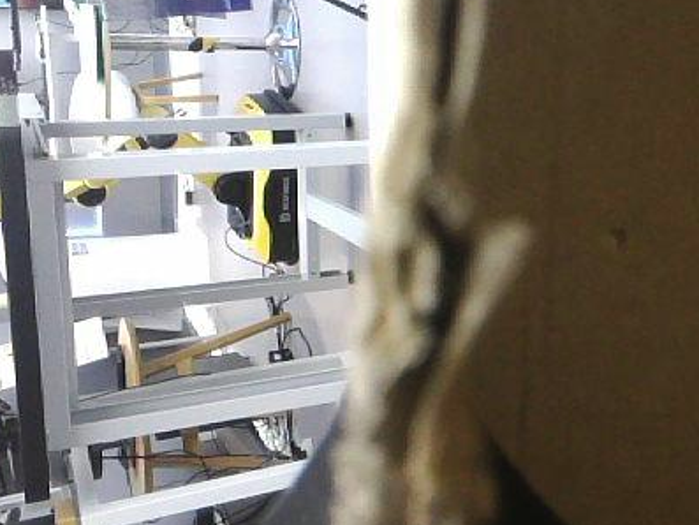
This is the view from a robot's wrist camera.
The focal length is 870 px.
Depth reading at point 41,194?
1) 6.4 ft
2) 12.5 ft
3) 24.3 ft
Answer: 1)
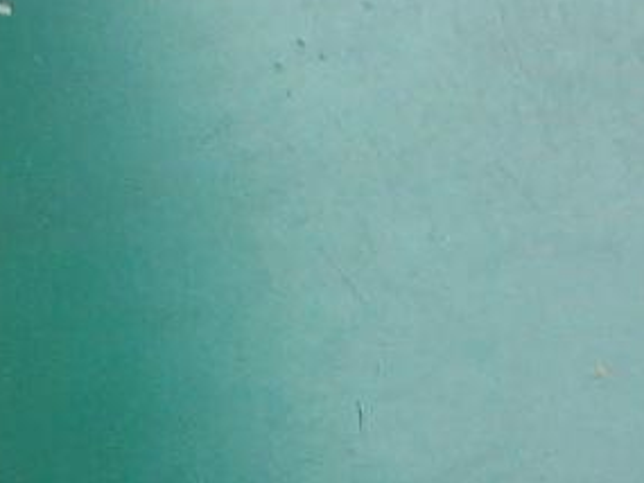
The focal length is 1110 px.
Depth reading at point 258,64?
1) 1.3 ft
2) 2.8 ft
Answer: 1)
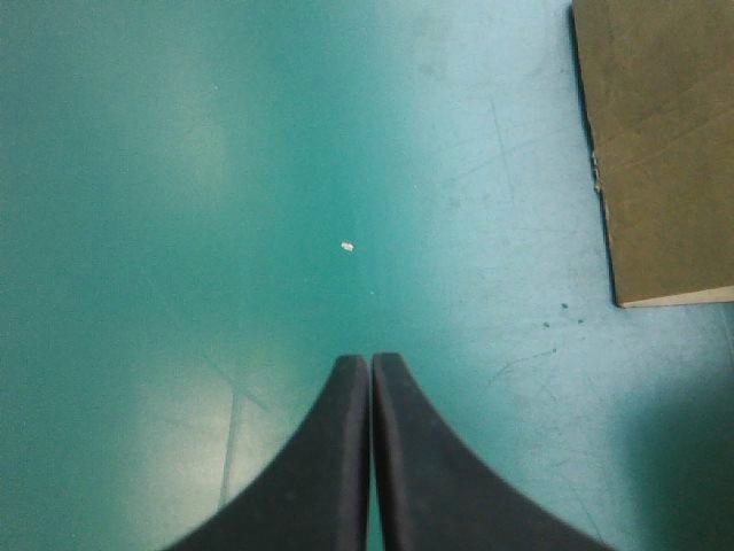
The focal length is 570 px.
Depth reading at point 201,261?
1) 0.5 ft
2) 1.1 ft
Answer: 2)
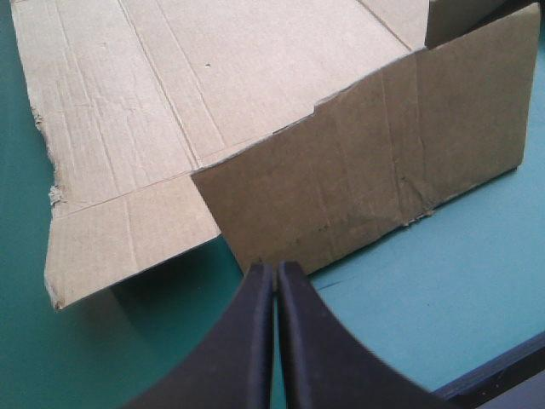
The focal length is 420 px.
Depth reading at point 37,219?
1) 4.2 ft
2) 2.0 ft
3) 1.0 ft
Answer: 3)
